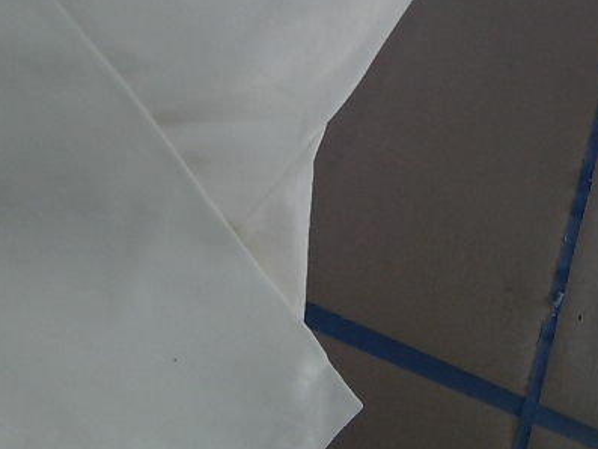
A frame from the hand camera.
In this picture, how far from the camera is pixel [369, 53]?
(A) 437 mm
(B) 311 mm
B

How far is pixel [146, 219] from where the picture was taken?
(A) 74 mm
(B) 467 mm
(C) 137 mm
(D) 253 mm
D

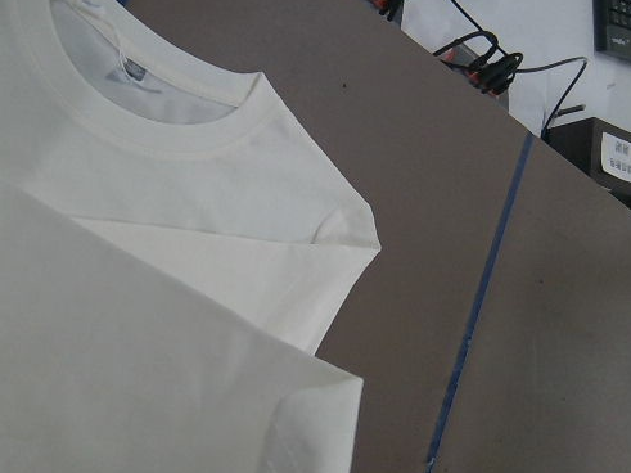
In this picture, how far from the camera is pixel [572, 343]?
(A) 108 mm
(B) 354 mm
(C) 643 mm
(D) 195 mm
C

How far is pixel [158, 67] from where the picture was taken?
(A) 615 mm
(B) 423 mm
B

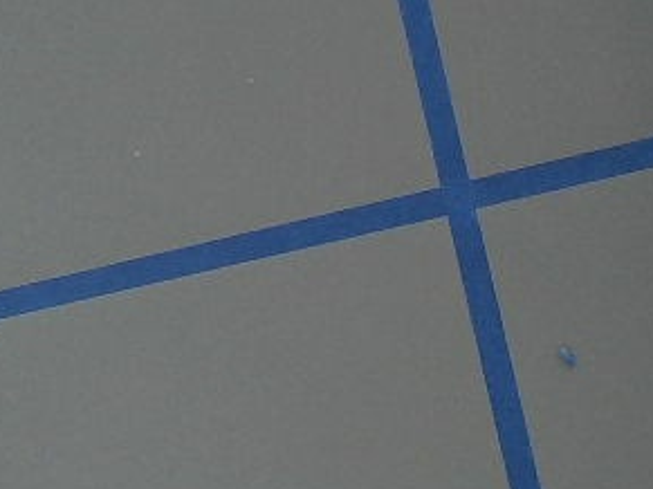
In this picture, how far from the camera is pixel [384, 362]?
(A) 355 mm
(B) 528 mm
A

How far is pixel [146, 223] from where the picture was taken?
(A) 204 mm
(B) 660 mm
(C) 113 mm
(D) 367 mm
D

